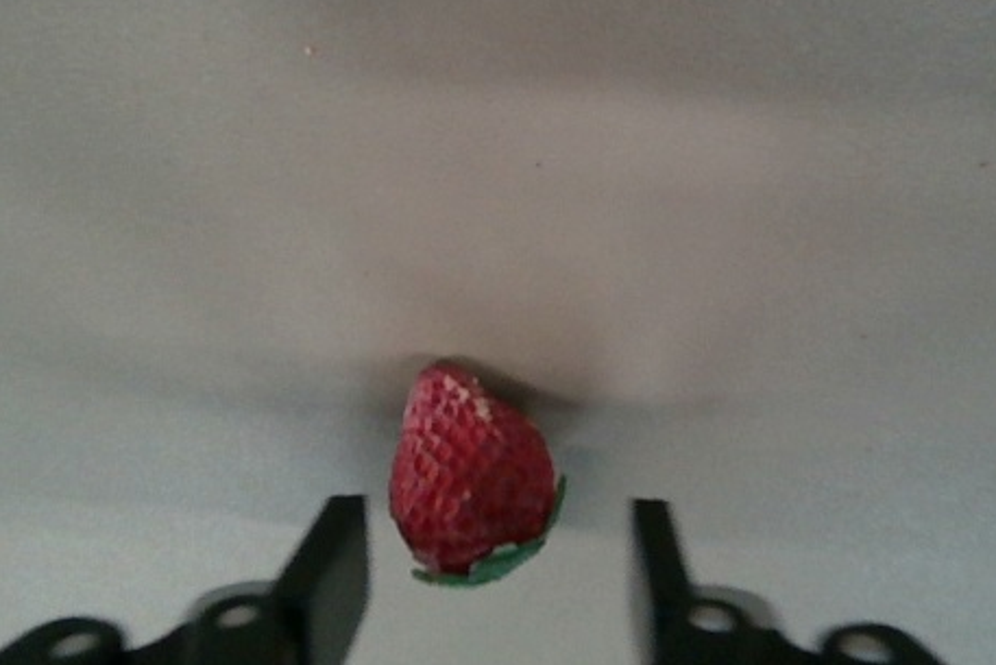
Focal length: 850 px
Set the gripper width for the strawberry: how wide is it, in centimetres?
approx. 3.0 cm
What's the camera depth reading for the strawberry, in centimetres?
approx. 14.3 cm
